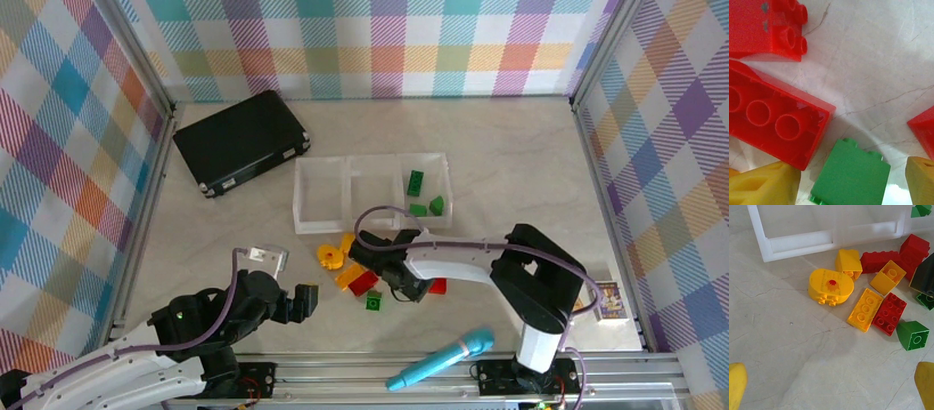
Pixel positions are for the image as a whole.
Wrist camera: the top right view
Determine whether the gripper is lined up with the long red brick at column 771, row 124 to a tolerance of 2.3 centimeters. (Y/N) N
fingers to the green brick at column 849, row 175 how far ~0.007 meters
